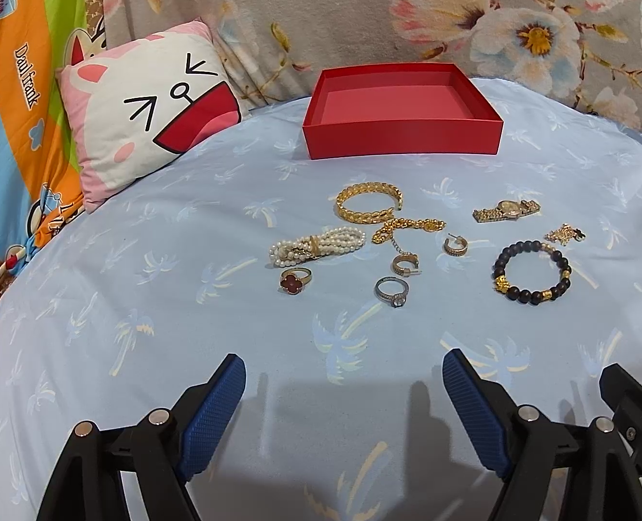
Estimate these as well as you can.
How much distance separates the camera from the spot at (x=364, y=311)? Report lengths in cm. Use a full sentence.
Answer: From the lens, the spot at (x=364, y=311) is about 17.0 cm away.
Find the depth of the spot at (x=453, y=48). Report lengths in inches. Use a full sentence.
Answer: Seen from the camera, the spot at (x=453, y=48) lies at a depth of 15.5 in.
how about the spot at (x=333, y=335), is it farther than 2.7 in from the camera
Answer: yes
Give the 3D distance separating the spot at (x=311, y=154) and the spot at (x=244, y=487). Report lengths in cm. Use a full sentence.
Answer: Between the spot at (x=311, y=154) and the spot at (x=244, y=487), the distance is 34.3 cm.
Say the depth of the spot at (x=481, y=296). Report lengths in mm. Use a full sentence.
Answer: The spot at (x=481, y=296) appears at a camera distance of 163 mm.
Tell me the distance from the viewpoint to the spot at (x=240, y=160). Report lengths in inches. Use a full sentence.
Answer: In camera coordinates, the spot at (x=240, y=160) has a depth of 15.7 in.
